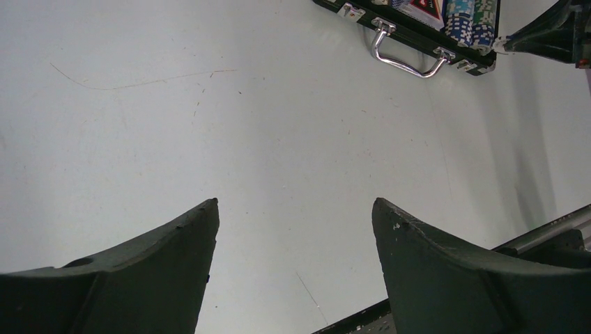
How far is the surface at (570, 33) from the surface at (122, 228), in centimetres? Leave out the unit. 51.8
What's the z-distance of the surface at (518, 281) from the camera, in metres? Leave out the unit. 0.051
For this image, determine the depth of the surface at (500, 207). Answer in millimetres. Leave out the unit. 478
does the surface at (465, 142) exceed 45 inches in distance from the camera No
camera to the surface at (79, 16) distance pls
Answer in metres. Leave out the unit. 0.277
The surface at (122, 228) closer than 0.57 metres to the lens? Yes
